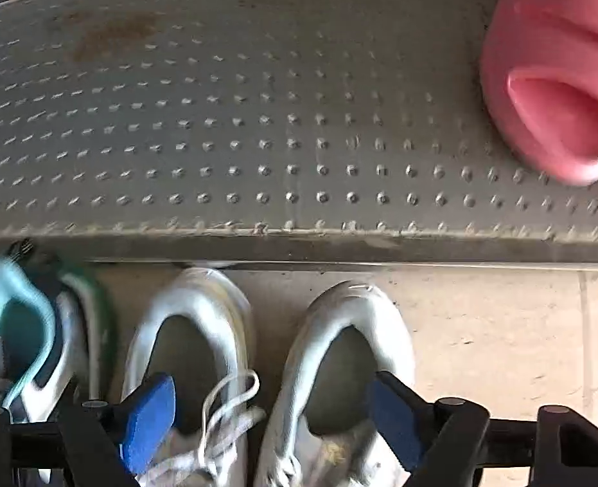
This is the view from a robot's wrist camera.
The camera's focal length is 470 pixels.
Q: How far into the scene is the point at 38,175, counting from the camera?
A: ~31.0 centimeters
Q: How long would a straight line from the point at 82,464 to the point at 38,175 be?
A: ~30.5 centimeters
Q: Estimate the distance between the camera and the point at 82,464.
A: ~6.3 centimeters
